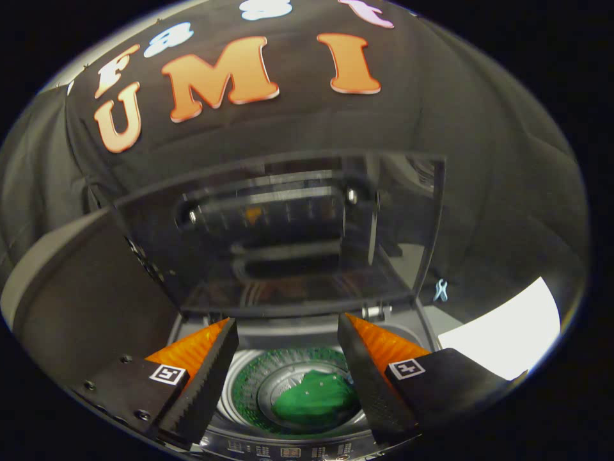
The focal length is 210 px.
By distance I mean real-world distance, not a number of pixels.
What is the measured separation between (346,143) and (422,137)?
11.37 inches

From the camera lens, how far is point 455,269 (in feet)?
3.01

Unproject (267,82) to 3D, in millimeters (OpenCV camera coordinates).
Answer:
(-101, -517, 474)

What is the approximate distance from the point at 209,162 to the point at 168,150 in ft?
0.61

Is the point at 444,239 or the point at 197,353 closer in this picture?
the point at 197,353

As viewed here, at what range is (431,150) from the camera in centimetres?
60.6

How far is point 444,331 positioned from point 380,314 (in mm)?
152

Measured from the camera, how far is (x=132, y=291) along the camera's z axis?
0.723ft

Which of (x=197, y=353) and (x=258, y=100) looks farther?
(x=258, y=100)

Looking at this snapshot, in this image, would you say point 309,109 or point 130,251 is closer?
point 130,251

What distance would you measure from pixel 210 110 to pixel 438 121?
78.0 cm

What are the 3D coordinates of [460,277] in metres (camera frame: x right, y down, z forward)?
(0.899, 0.292, 0.944)

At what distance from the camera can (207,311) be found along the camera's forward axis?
0.28m

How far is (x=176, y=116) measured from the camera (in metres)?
0.51

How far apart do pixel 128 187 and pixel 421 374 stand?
112.6 cm

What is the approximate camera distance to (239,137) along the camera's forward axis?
0.58 metres

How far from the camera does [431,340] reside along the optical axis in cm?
22.9

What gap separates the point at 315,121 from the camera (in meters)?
0.56

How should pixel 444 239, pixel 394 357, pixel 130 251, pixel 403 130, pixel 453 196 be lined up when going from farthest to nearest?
pixel 444 239 → pixel 453 196 → pixel 403 130 → pixel 130 251 → pixel 394 357

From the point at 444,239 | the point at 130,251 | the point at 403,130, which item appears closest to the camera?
the point at 130,251

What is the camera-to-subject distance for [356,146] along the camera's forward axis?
1.996 feet

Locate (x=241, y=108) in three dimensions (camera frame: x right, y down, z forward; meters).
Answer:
(-0.189, -0.438, 0.522)

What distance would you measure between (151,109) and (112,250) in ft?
2.24
